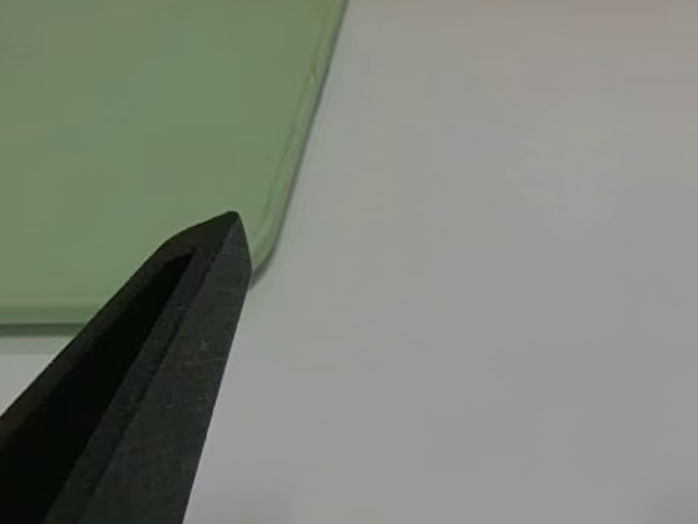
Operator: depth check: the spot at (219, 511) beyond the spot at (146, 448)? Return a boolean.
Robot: true
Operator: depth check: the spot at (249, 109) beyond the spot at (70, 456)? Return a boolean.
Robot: true
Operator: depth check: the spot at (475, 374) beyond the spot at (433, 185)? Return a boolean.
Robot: false
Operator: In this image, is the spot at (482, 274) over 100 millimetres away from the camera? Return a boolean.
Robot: true
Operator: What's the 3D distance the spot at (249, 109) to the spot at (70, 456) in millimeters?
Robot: In the real scene, the spot at (249, 109) and the spot at (70, 456) are separated by 267 millimetres, point to point.
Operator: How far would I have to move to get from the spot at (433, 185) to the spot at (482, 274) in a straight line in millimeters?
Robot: From the spot at (433, 185) to the spot at (482, 274) it is 46 millimetres.
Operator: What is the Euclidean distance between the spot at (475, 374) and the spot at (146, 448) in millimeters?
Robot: Measured in 3D, the distance from the spot at (475, 374) to the spot at (146, 448) is 161 millimetres.
